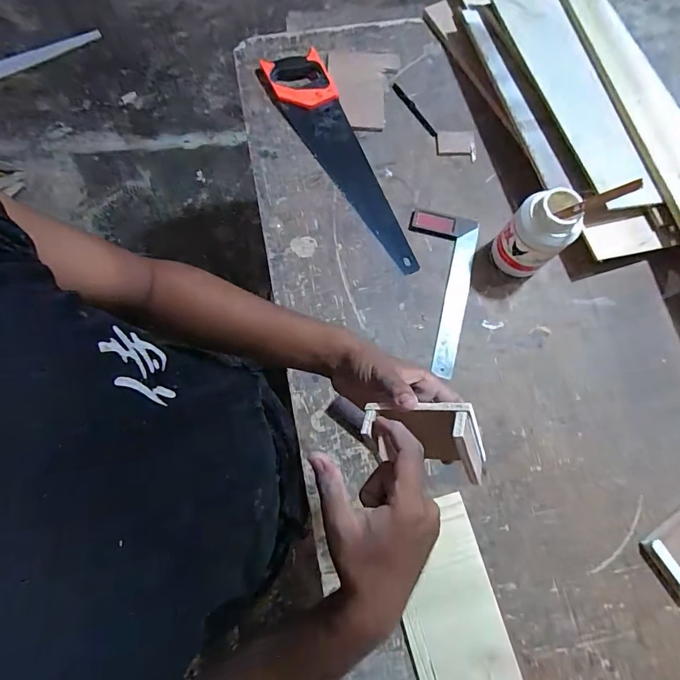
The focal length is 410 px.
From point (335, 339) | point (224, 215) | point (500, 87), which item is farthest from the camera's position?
point (224, 215)

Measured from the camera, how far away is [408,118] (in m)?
0.826

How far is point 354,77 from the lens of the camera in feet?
2.787

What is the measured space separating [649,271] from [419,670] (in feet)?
2.542

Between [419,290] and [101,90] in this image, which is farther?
[101,90]

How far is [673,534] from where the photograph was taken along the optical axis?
633 millimetres

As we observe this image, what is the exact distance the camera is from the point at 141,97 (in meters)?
1.709

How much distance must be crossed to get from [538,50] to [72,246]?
953 millimetres

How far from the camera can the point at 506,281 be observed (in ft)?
2.432

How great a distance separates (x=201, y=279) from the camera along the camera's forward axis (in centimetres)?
44.6

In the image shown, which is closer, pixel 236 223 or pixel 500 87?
pixel 500 87

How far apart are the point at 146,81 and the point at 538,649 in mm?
2229

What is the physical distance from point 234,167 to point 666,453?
5.458ft

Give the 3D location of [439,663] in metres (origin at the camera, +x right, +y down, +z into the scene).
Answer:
(0.141, 0.459, 0.579)

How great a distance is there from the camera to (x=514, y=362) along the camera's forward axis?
69.8 cm

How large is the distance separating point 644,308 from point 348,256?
1.781 ft

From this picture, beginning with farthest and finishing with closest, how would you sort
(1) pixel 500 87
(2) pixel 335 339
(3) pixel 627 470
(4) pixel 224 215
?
(4) pixel 224 215 > (1) pixel 500 87 > (3) pixel 627 470 > (2) pixel 335 339

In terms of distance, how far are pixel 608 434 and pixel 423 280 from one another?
1.314 feet

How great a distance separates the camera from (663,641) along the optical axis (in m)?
0.604

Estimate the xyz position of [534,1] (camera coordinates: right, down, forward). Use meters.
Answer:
(0.412, -0.716, 0.862)

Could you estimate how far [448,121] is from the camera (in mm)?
822

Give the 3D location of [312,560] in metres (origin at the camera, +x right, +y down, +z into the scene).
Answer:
(-0.041, 0.330, 0.609)
